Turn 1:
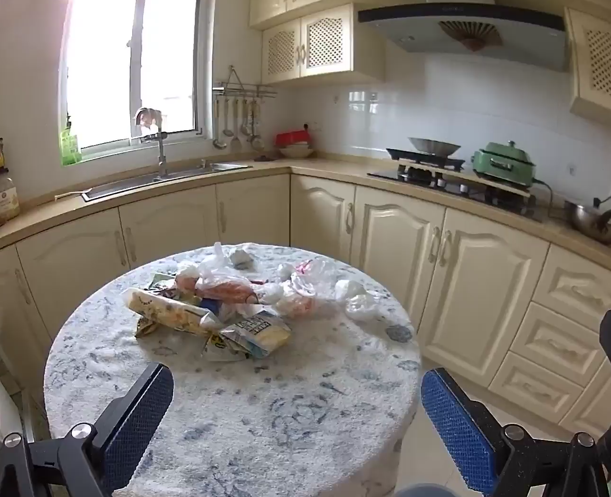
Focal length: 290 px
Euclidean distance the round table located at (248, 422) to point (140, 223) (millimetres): 956
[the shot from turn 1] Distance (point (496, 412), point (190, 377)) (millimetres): 1256
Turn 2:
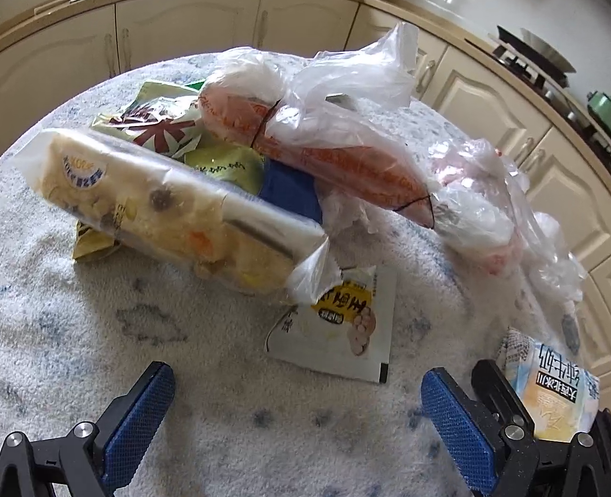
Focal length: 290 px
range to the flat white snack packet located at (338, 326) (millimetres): 140
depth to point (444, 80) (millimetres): 757
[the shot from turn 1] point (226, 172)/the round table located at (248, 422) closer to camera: round table located at (248, 422)
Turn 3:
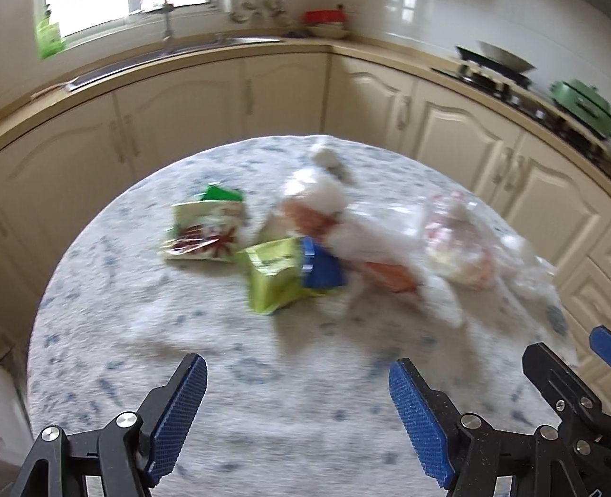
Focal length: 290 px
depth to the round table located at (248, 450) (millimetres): 158
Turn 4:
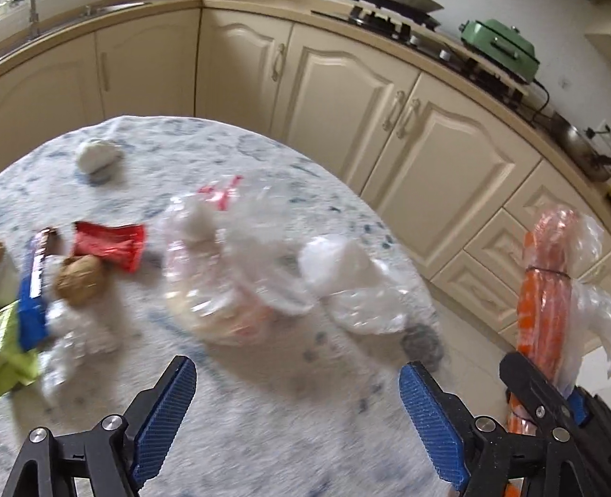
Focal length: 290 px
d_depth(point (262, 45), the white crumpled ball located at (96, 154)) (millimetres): 567
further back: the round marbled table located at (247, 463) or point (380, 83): point (380, 83)
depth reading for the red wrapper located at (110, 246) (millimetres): 198
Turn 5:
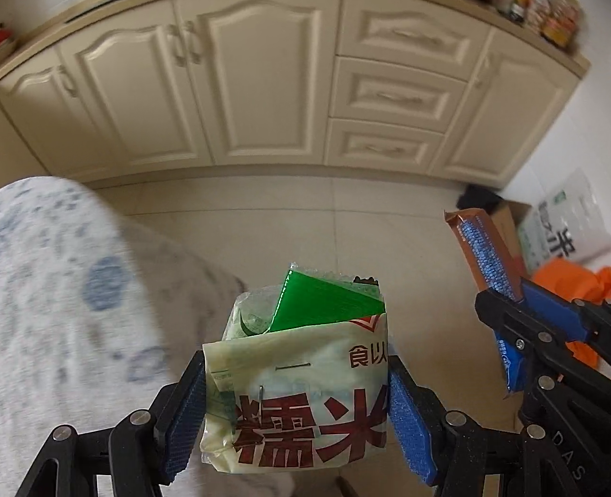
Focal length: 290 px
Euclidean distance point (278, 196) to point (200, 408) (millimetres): 1031
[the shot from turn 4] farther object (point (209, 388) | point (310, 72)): point (310, 72)
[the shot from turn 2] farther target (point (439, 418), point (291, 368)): point (291, 368)
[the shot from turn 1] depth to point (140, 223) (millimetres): 973
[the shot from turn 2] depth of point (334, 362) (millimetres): 130
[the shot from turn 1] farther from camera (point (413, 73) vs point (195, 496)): point (413, 73)
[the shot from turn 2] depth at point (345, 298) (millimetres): 149
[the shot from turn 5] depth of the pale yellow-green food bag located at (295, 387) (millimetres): 94
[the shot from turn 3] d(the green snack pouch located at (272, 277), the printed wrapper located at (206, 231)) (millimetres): 97
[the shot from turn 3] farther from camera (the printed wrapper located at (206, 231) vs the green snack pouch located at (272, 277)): printed wrapper
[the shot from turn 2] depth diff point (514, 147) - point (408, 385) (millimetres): 546
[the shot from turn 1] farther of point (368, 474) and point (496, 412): point (496, 412)
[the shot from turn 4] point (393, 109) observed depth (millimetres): 764
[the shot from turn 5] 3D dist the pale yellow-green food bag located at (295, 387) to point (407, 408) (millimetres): 39
